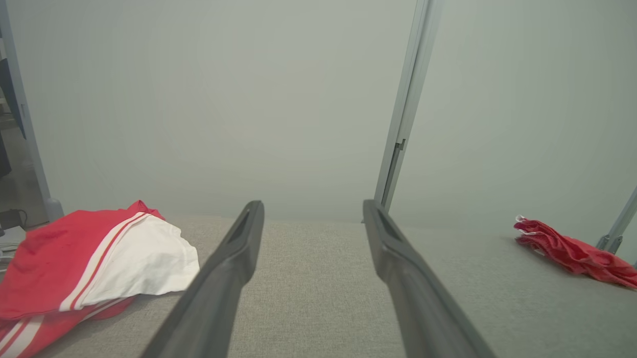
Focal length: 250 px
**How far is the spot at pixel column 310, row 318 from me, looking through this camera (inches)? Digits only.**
10.4

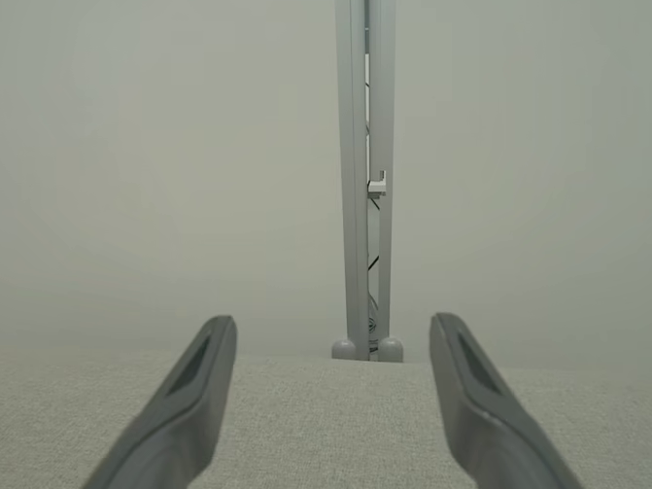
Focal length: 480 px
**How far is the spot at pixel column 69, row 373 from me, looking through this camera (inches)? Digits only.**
17.3

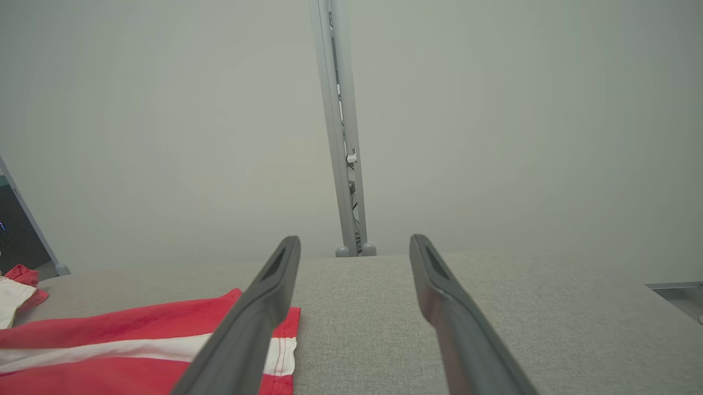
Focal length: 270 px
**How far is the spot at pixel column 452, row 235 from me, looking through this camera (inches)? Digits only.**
28.2

